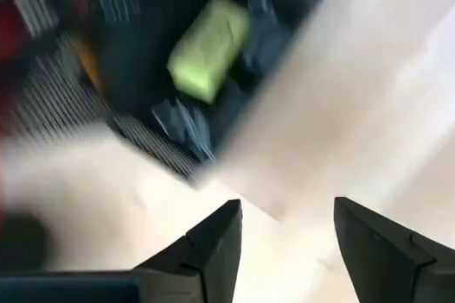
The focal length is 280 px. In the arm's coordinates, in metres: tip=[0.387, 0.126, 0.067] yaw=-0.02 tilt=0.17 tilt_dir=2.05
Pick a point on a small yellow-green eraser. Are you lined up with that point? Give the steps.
Small yellow-green eraser: at (207, 50)
Going straight down, the gripper lands at: (285, 166)
Gap right in the picture ~ -0.038 m
Gap up in the picture ~ 0.064 m
Picture right, in the arm's axes = (cos(yaw), sin(yaw)) = (cos(-0.02), sin(-0.02)) = (1.000, -0.020)
Picture up, in the arm's axes = (-sin(yaw), cos(yaw)) = (0.020, 1.000)
Move = gap right * picture right + gap up * picture up = -0.038 * (1.000, -0.020) + 0.064 * (0.020, 1.000) = (-0.037, 0.065) m
New position = tip + move = (0.387, 0.126) + (-0.037, 0.065) = (0.350, 0.191) m
Distance to move = sqrt((-0.037)**2 + 0.065**2) = 0.075 m
Lined up (within 0.02 m)? 0.075 >= 0.02, so no
